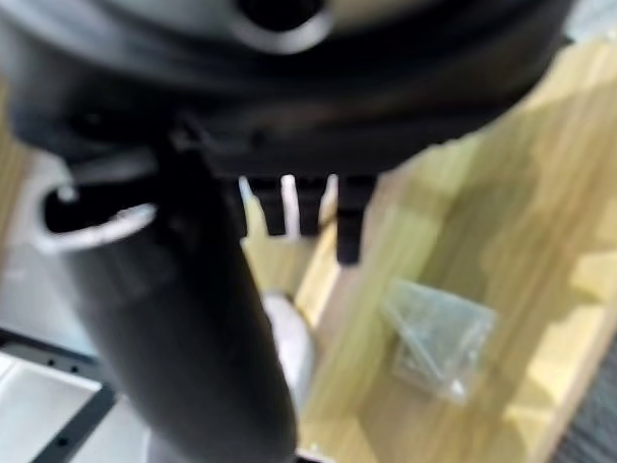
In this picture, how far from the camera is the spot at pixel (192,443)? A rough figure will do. 7cm
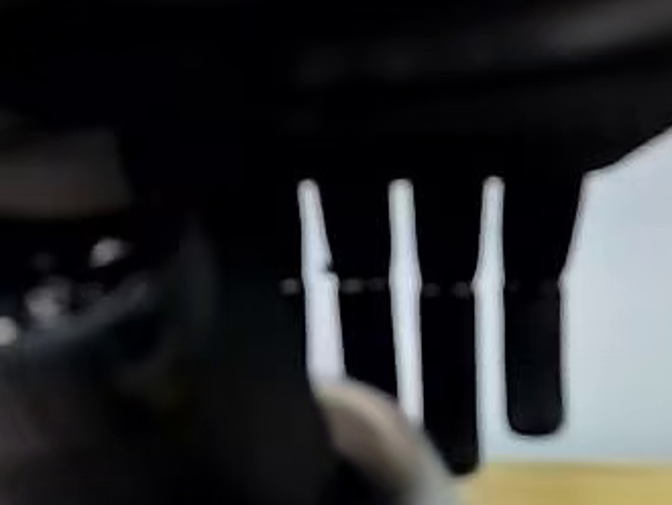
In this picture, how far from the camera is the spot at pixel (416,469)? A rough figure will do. 7cm
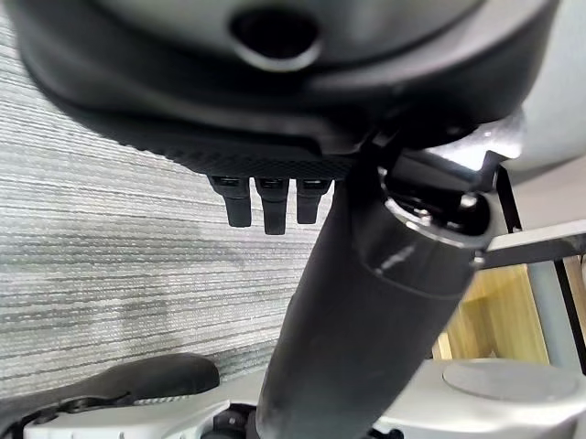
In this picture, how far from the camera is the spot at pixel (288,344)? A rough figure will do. 8cm
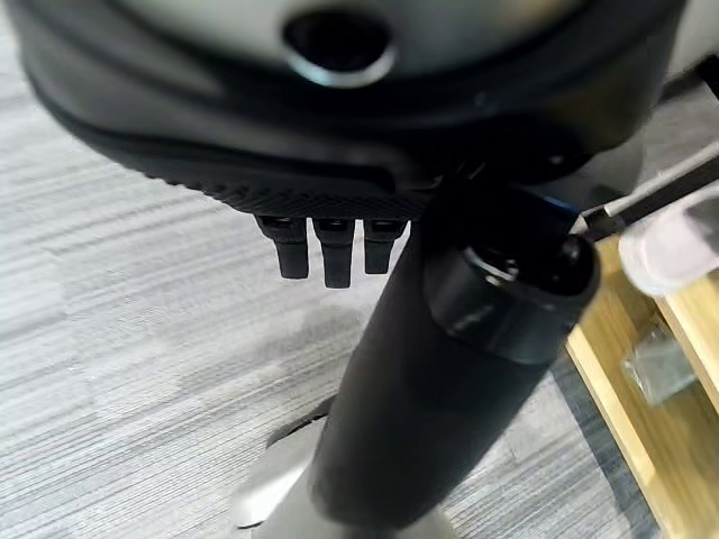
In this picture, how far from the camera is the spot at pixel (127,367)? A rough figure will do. 48cm
